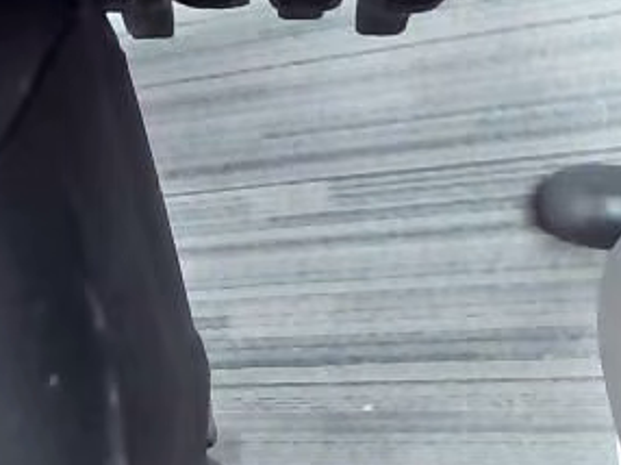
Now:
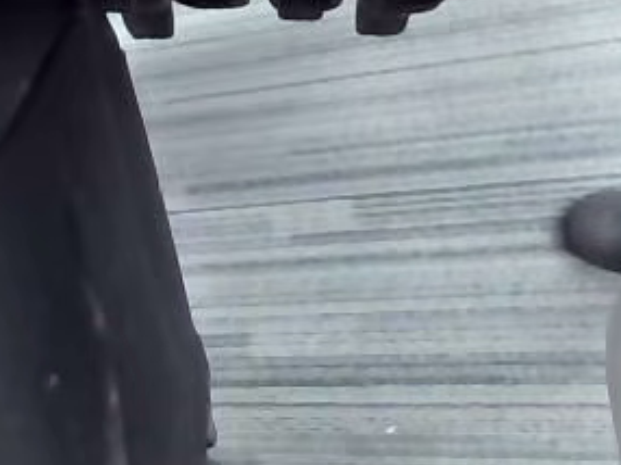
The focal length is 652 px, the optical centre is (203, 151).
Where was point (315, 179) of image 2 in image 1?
[292, 161]
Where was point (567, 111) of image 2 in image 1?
[540, 89]
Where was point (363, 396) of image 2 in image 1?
[341, 375]
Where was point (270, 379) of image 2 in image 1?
[249, 360]
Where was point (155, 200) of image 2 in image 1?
on the gripper
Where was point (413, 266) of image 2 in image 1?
[389, 245]
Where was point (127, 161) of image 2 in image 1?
on the gripper
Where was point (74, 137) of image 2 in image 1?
on the gripper
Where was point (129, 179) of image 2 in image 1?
on the gripper
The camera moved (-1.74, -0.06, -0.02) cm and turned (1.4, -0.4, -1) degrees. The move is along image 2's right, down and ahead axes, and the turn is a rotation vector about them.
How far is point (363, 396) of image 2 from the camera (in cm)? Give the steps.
In image 1: (341, 375)
Lens distortion: small
With the camera's turn undone = (341, 375) rotated by (-1.4, 0.4, 1) degrees = (343, 396)
Shift in x = 343 − 363 = -20 px
Pixels from centre = 343 − 203 = 140 px
Depth = (focal length × move right − pixels from centre × move ahead) ÷ shift = (652 × (-1.74) − 140 × (-0.02)) ÷ (-20) = (-1134.48 − (-2.8)) ÷ (-20) = -1131.68 ÷ (-20) = 56.6 cm
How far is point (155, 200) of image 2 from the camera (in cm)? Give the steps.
In image 1: it moves with the camera, so can't triangulate
Estimated depth ≈ 8.0 cm
